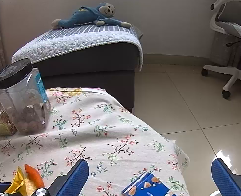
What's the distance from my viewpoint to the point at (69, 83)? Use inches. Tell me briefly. Approximately 23.7 inches.
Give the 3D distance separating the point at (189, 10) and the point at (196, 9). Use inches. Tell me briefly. Around 2.4 inches, point to point.
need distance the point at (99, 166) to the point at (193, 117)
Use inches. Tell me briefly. Roughly 24.2 inches in a straight line.
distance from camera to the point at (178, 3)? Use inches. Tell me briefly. Looks like 37.1 inches.
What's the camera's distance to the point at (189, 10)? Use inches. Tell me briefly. Maybe 38.2 inches.
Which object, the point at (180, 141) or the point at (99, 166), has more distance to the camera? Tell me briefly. It's the point at (180, 141).
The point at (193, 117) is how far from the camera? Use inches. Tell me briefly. Depth: 27.9 inches.
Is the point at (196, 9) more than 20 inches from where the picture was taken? yep
